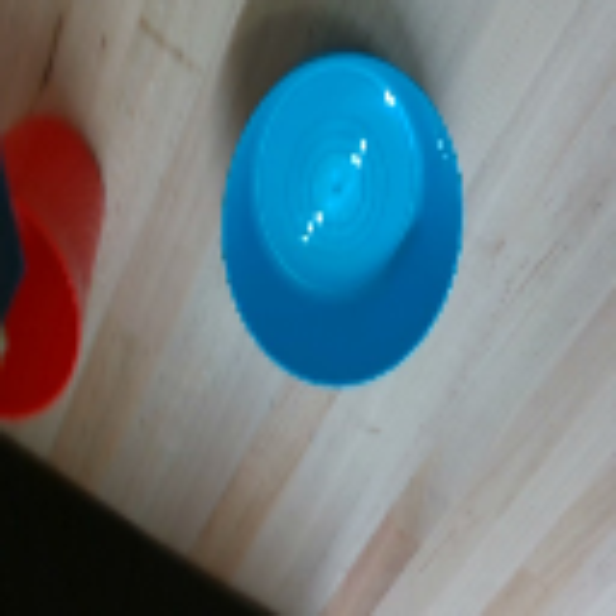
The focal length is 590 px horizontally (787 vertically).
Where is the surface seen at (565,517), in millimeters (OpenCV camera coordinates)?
(170, 105, 397)

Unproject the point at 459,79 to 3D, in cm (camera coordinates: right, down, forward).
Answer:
(7.6, -8.6, 30.3)

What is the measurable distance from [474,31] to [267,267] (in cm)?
13.9

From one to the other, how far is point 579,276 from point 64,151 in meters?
0.280

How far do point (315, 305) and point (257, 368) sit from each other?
2.06 inches

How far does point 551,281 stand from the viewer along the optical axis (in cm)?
33.9

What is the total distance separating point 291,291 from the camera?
1.098ft

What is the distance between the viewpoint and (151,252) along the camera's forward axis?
0.335 metres

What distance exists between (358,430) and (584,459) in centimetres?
14.4

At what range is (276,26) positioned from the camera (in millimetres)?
295

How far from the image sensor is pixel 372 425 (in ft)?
1.228

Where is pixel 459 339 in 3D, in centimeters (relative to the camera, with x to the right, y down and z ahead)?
(8.9, 1.5, 35.3)

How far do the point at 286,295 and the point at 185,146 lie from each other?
0.265ft

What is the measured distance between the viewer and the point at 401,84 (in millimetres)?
293

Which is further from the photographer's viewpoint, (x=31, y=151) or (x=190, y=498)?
(x=190, y=498)

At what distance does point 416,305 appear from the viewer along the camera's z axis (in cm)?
31.7

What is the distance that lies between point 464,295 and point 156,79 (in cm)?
19.1

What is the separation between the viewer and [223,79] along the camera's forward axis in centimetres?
30.4

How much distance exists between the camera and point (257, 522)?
0.402 m
